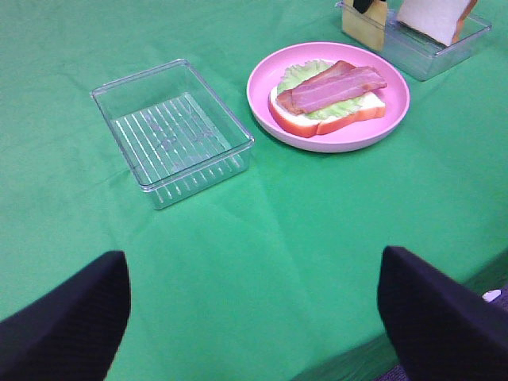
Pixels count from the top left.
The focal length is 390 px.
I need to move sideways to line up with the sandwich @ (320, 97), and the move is 93 mm to the right.
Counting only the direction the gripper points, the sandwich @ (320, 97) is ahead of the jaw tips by 403 mm.
